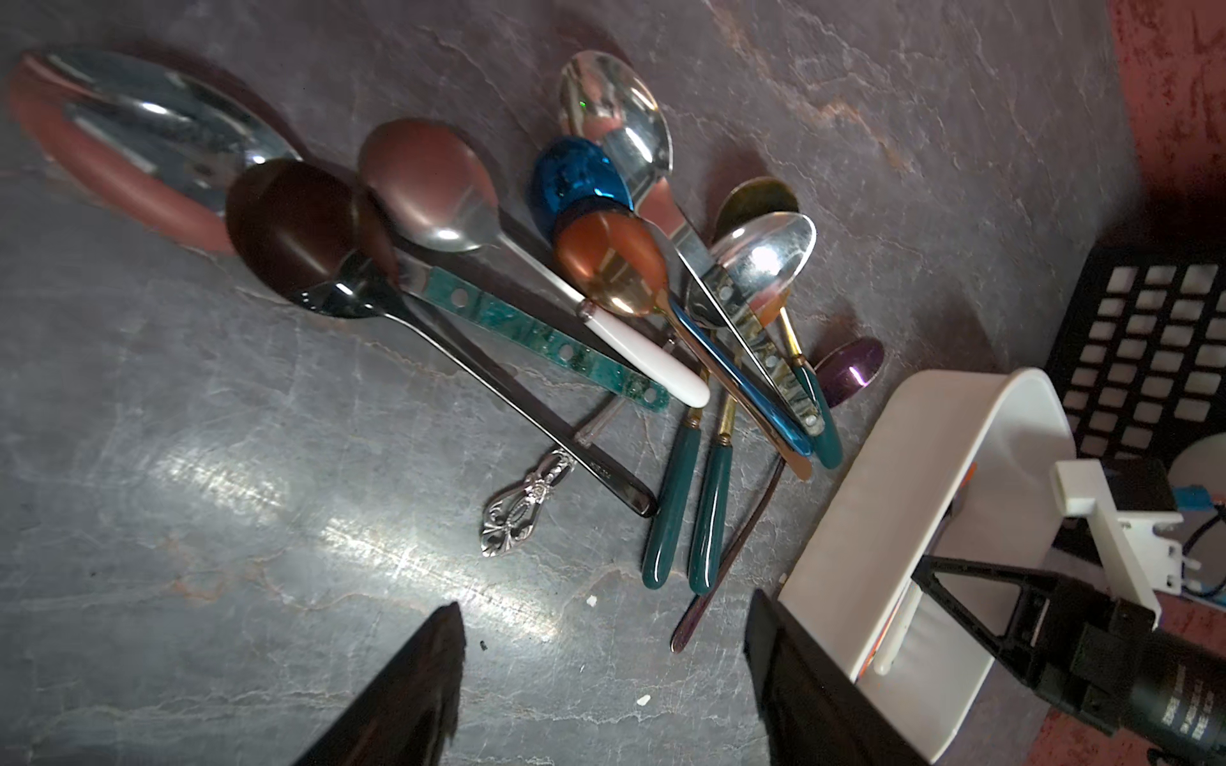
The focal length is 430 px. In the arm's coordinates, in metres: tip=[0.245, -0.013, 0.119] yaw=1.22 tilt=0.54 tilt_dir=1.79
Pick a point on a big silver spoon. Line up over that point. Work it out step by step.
Big silver spoon: at (308, 235)
Spot straight below the gripper: (500, 460)
Gap right in the image ≈ -0.057 m
Gap up in the image ≈ 0.084 m
Image right, in the arm's axes = (cos(yaw), sin(yaw)) = (cos(1.22), sin(1.22)) = (0.344, 0.939)
Image up, in the arm's axes = (-sin(yaw), cos(yaw)) = (-0.939, 0.344)
Move = gap right × image right + gap up × image up = -0.057 × (0.344, 0.939) + 0.084 × (-0.939, 0.344) = (-0.098, -0.025) m
New position = tip + move = (0.245, -0.013) + (-0.098, -0.025) = (0.147, -0.038) m
Distance to move = √((-0.098)² + (-0.025)²) = 0.101 m
Already lined up (within 0.02 m)? 0.101 ≥ 0.02, so no
